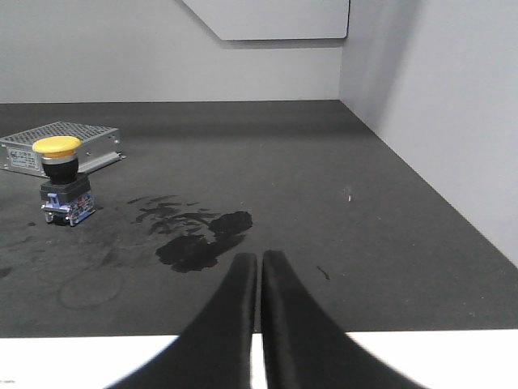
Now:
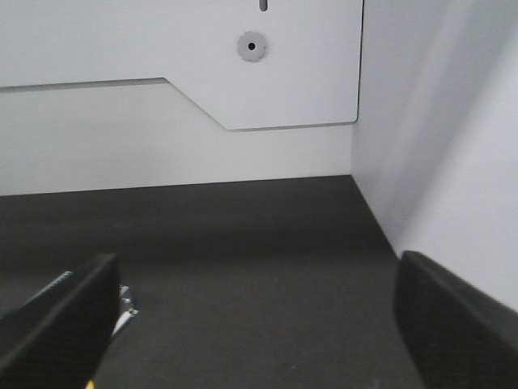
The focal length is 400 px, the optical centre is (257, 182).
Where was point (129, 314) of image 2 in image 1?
[116, 155]
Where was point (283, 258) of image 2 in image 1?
[269, 135]
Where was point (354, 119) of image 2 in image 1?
[343, 36]
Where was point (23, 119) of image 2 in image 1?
[25, 20]
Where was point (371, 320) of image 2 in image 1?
[348, 163]
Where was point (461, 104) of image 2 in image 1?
out of view
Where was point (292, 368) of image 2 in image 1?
[271, 183]
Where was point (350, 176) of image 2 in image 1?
[339, 100]
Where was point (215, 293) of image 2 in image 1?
[202, 150]
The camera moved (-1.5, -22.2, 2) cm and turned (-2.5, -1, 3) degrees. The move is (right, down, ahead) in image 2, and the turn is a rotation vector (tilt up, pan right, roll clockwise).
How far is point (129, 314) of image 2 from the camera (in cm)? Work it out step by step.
Same point in image 1: (116, 155)
Lens distortion: small
With the camera's turn undone = (116, 155) rotated by (2.5, 1, -3) degrees = (122, 145)
Parallax in y = 145 - 314 = -169 px
Pixels from centre = 145 - 182 = -37 px
Depth = (focal length * move down - pixels from centre * move ahead) / parallax = (400 * (-22.2) - (-37) * 2) / (-169) = (-8880 - (-74)) / (-169) = -8806 / (-169) = 52.1 cm
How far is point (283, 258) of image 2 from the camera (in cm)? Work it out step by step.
Same point in image 1: (269, 135)
Lens distortion: small
With the camera's turn undone = (269, 135) rotated by (2.5, 1, -3) degrees = (273, 116)
Parallax in y = 116 - 258 = -142 px
Pixels from centre = 116 - 182 = -66 px
Depth = (focal length * move down - pixels from centre * move ahead) / parallax = (400 * (-22.2) - (-66) * 2) / (-142) = (-8880 - (-132)) / (-142) = -8748 / (-142) = 61.6 cm
